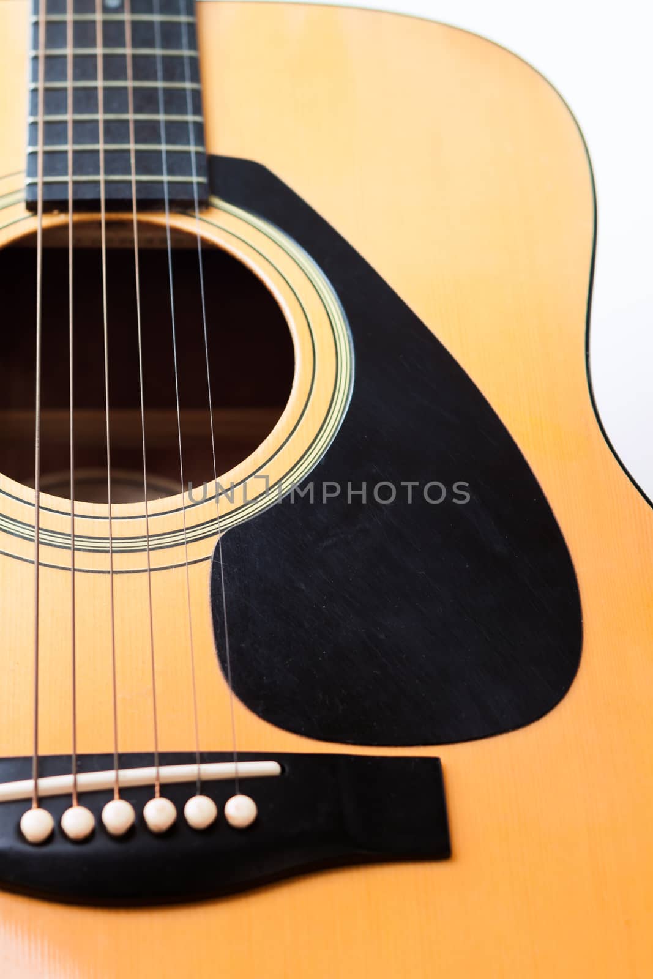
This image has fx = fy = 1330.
Find the distance between the fret wire seen at x=117, y=178 and the black pickguard seen at x=398, y=562. Report lengths in inches. Format: JSON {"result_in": 6.1}
How much length does the fret wire seen at x=117, y=178 have (inches)? Format: JSON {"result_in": 2.2}
Edge to edge, how wide is the black pickguard (inches)? Format: JSON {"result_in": 3.6}
Is the fret wire seen at x=117, y=178 or is the black pickguard the farther one from the camera? Format: JSON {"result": "fret wire"}
